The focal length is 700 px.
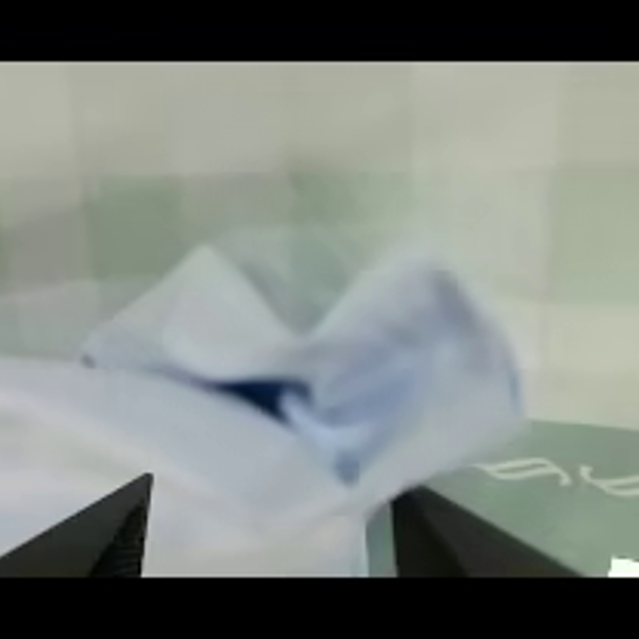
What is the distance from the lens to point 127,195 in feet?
0.862

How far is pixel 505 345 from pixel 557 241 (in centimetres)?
3.8

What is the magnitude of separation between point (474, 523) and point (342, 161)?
128mm

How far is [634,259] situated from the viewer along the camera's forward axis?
0.223m

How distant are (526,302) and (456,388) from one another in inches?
1.52

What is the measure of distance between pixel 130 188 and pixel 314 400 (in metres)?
0.105

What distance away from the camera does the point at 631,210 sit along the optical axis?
21.8 cm

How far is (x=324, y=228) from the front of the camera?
0.246 m

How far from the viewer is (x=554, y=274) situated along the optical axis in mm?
230

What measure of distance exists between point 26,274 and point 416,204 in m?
0.163

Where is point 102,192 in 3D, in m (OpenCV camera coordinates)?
(-0.082, -0.049, 0.265)

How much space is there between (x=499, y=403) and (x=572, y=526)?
5.3 centimetres

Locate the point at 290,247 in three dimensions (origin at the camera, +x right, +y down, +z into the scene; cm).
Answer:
(-1.0, -2.6, 25.2)

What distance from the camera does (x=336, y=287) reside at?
25.2 centimetres

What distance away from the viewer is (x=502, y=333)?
9.50 inches

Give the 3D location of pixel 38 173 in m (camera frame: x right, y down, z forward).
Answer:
(-0.109, -0.057, 0.270)

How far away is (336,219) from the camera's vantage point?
0.800ft

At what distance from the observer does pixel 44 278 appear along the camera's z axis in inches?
11.22
